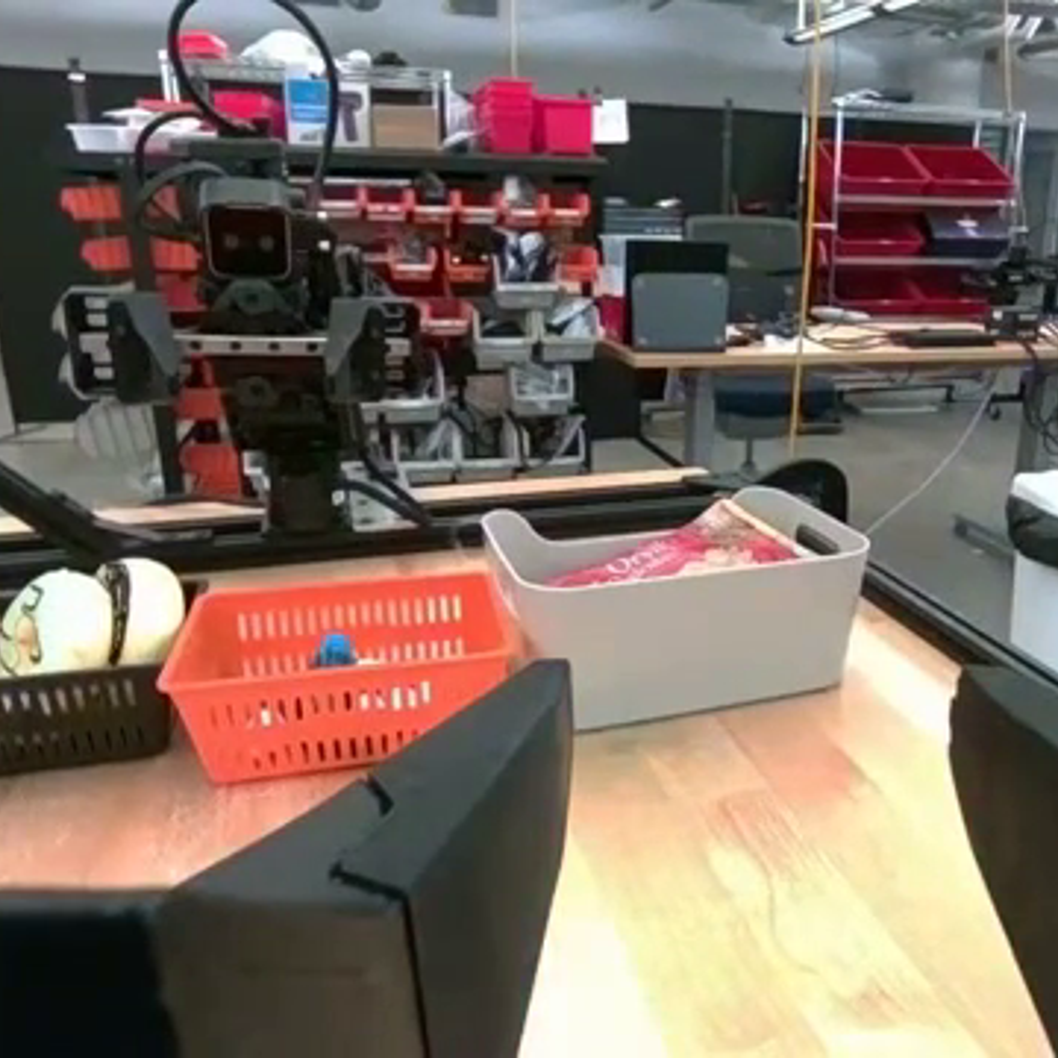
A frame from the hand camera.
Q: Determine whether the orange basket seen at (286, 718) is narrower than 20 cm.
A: yes
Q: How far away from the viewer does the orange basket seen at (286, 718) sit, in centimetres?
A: approximately 41.3 cm
